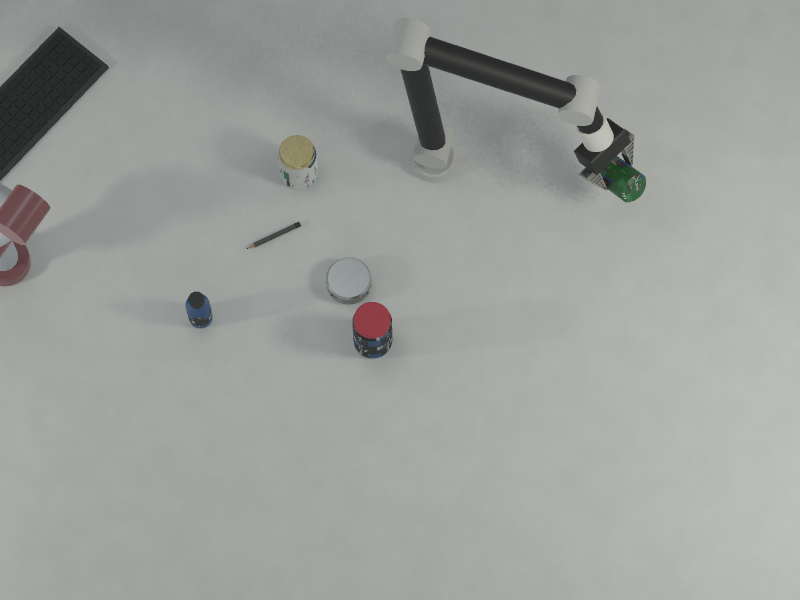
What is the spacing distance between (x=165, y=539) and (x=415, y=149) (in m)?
0.862

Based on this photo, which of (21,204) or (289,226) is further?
(289,226)

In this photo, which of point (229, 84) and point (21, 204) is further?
point (229, 84)

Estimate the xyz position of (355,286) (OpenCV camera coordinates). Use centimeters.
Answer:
(-8.3, -2.5, 445.2)

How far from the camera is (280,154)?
4.455 metres

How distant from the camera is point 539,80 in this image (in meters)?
4.157

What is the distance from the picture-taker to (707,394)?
442.3 centimetres

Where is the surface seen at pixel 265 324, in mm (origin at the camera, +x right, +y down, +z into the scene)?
(-252, 46, 4465)

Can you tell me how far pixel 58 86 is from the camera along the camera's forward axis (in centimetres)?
460.0

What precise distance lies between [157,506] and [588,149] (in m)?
1.018

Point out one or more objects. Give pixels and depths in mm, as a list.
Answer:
- bottle (199,310): 4381 mm

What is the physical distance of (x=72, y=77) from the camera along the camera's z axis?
4608 millimetres

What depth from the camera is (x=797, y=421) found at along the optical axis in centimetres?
440.6

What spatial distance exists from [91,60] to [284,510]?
3.177 ft

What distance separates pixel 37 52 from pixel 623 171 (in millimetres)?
1167

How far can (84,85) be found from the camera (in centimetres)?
460.4

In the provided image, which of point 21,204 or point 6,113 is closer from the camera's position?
point 21,204

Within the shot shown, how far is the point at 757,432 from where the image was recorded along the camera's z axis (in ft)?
14.435
